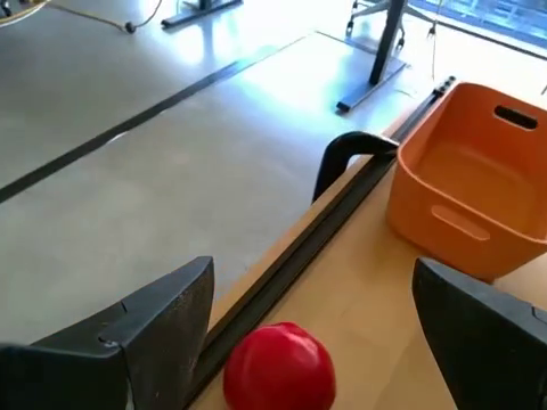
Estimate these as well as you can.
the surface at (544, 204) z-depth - 14.0 in
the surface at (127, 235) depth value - 52.6 in
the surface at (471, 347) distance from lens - 3.0 in
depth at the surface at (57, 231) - 52.2 in
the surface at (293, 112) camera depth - 77.1 in
